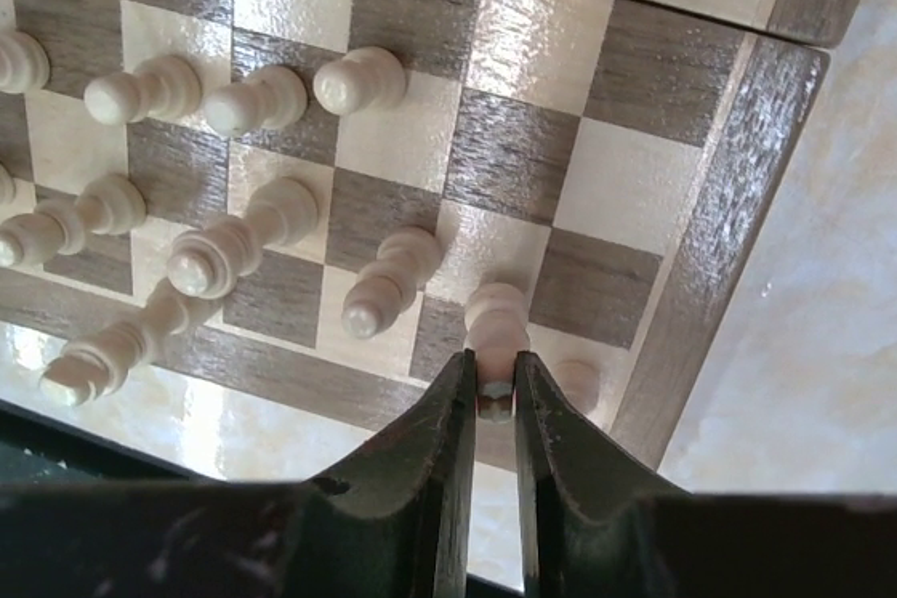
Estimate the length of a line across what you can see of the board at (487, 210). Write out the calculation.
Actual size ≈ 20.2 cm
Edge pixels: (29, 93), (737, 274)
Size in the image = √((737 − 29)² + (274 − 93)²) = 731 px
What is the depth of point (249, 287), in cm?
19.1
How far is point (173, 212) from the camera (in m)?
0.184
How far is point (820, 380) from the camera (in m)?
0.203
